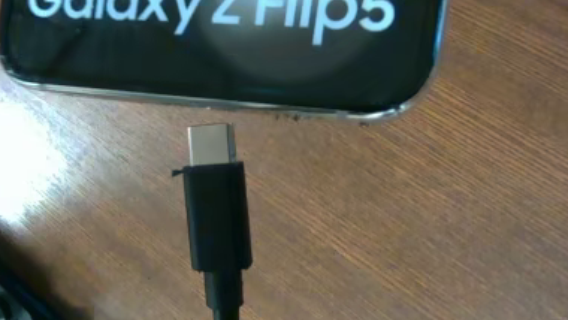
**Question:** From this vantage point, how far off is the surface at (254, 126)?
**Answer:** 309 millimetres, roughly.

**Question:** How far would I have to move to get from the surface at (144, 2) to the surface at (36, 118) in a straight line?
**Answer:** That's roughly 320 millimetres.

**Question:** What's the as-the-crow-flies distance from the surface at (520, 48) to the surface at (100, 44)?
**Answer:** Looks like 257 millimetres.

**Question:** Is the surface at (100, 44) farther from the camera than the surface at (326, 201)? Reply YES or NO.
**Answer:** NO

